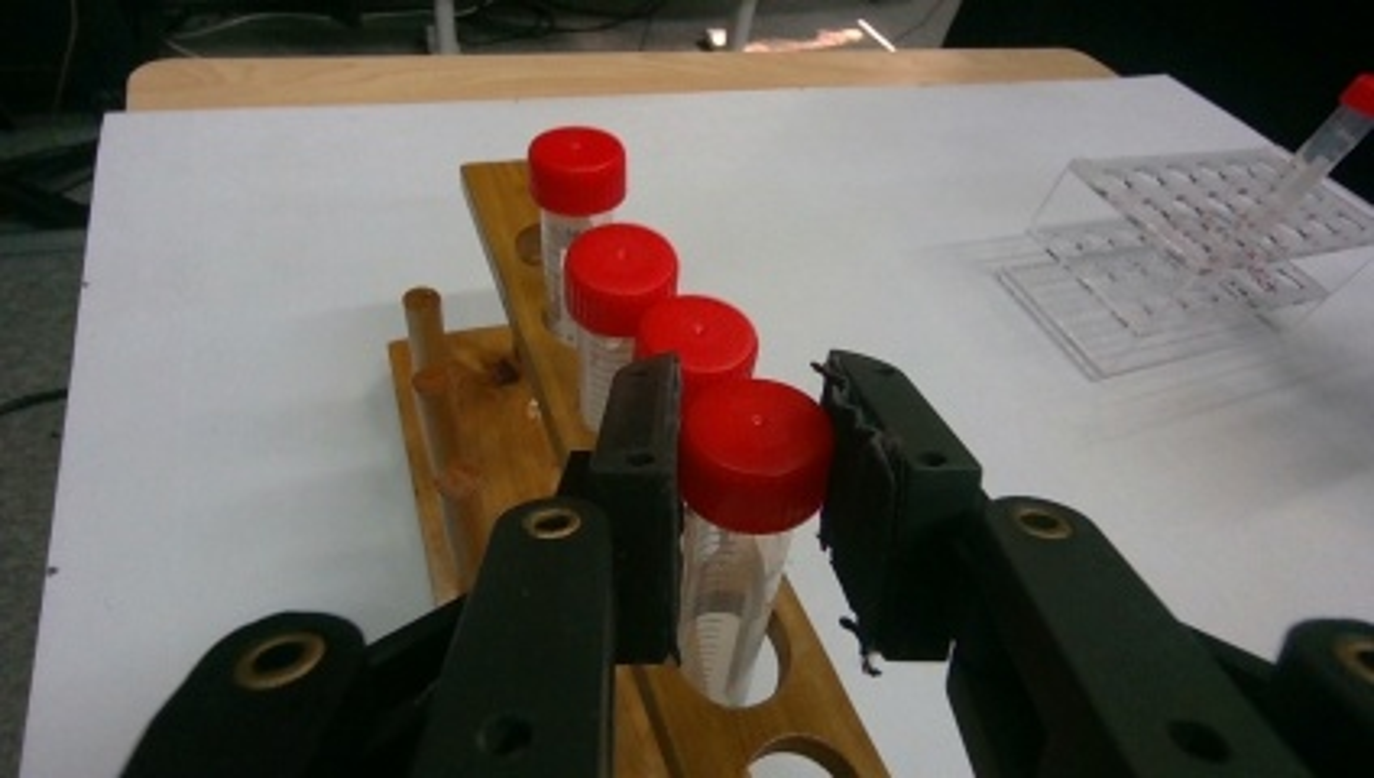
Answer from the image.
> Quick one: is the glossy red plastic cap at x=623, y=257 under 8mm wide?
Nope
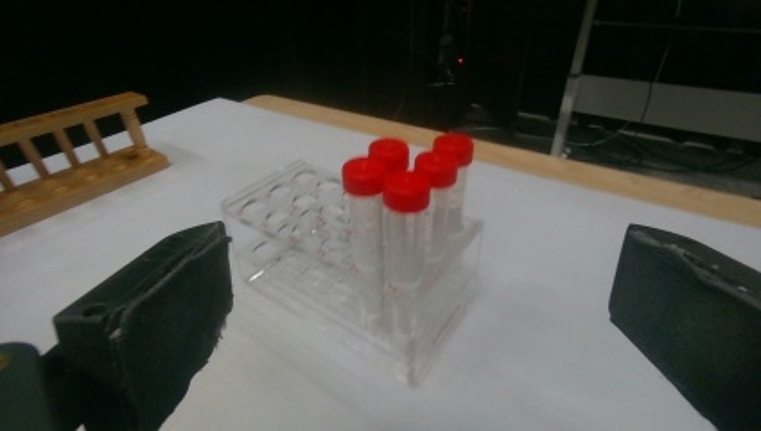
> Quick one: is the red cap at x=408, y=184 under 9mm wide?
Nope
